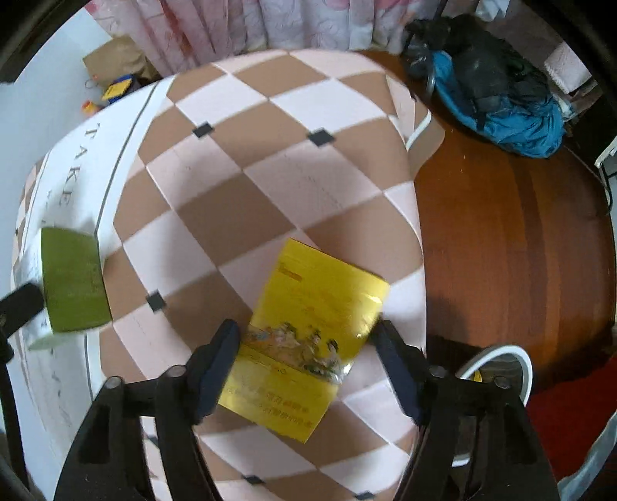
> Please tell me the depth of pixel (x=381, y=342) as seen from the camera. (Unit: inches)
It's roughly 3.9 in from the lens.
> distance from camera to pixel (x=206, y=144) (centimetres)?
That's 13.4 cm.
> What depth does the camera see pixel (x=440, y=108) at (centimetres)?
It's about 59.2 cm away.
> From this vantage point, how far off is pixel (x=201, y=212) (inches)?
Somewhere near 5.1 in.
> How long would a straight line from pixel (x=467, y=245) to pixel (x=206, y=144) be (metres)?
Approximately 0.658 m.
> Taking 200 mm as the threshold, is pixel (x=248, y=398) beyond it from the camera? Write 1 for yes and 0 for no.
0
